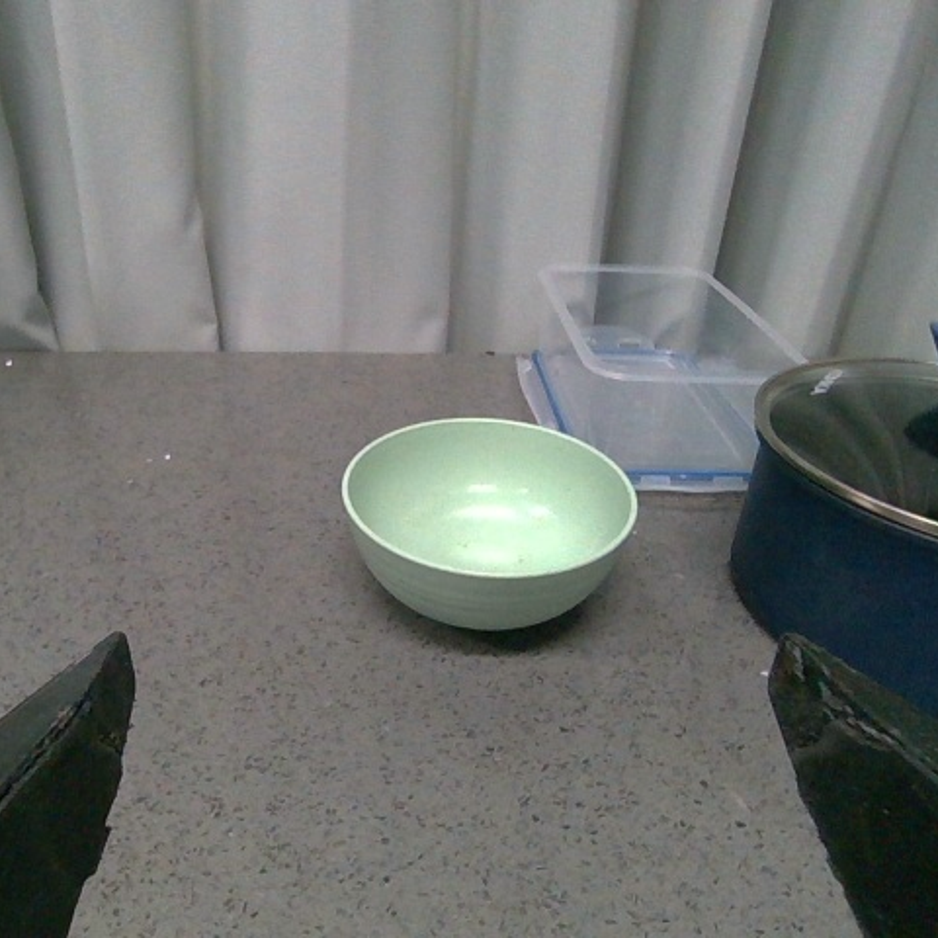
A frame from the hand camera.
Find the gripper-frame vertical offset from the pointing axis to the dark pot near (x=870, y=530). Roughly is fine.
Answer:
Go 10 centimeters down.
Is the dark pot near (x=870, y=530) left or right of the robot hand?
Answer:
The answer is right.
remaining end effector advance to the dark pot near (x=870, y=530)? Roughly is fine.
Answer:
Roughly 17 centimeters.
